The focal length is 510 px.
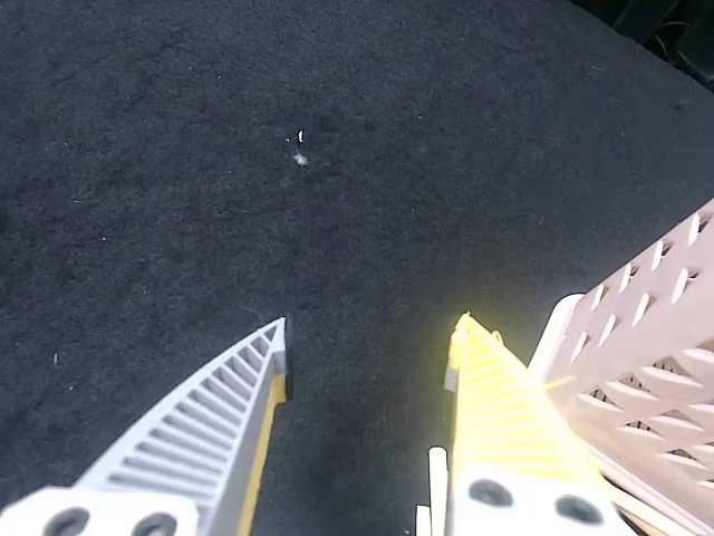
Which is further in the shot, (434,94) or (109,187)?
(434,94)

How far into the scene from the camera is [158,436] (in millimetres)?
90

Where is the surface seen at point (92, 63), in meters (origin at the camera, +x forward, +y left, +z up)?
(0.232, 0.115, 0.090)

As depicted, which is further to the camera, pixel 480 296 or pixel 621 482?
pixel 480 296

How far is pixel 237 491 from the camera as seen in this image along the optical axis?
86mm

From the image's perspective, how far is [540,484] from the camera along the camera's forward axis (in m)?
0.076

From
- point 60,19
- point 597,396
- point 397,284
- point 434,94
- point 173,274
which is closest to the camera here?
point 597,396

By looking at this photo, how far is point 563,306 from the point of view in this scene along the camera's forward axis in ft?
0.743

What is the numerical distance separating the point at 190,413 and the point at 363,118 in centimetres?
19.6

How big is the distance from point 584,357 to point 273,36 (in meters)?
0.217

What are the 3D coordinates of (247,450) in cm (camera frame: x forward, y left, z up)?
(9.3, 1.8, -3.5)

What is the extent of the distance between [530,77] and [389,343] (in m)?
0.205

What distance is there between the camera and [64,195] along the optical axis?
0.648ft

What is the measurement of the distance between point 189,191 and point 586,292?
0.184 m

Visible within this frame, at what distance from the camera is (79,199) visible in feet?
0.651

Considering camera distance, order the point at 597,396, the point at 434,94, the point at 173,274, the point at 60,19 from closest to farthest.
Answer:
the point at 597,396, the point at 173,274, the point at 60,19, the point at 434,94

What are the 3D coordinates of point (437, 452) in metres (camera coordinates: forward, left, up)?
(0.182, -0.034, -0.069)

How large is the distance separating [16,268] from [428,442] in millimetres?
159

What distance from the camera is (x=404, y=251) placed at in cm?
22.4

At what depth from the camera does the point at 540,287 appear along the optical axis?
0.761 feet

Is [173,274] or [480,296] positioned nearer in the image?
[173,274]

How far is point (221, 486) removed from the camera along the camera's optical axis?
0.262 feet

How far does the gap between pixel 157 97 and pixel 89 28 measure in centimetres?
5.1
